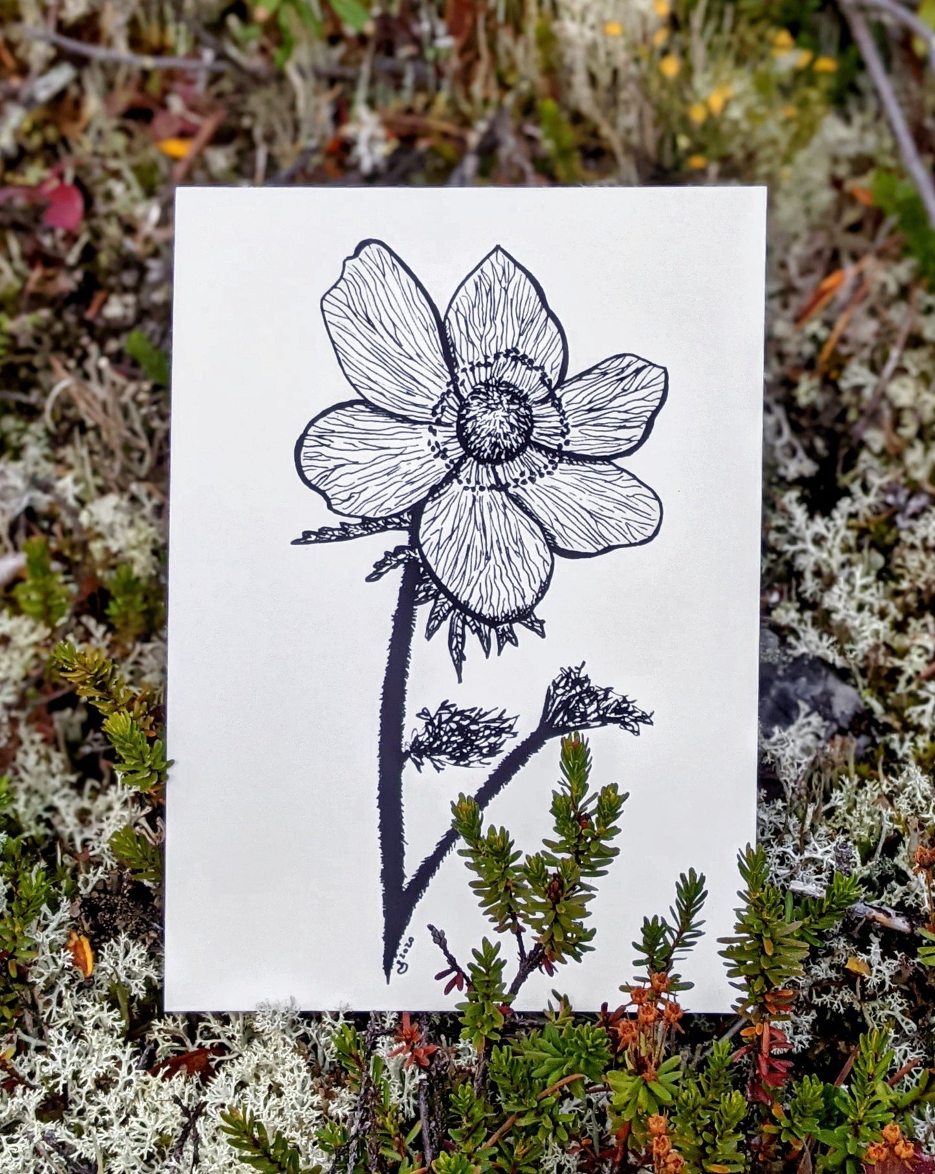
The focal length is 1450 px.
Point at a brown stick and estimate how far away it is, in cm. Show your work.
Position in the image: (119, 53)
Endpoints: (18, 30), (222, 72)
Size in the image = √((222 − 18)² + (72 − 30)²) = 208 px
Physical size ≈ 5.4 cm
Depth = focal length × physical size / size in the image = 1450 × 5.4 / 208 = 37.6 cm
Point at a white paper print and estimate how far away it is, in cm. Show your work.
Position in the image: (454, 571)
Endpoints: (360, 1005), (530, 195)
Size in the image = √((530 − 360)² + (1005 − 195)²) = 828 px
Physical size ≈ 18.1 cm
Depth = focal length × physical size / size in the image = 1450 × 18.1 / 828 = 31.7 cm
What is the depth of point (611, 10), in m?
0.372
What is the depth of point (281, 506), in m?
0.317
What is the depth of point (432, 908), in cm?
31.3
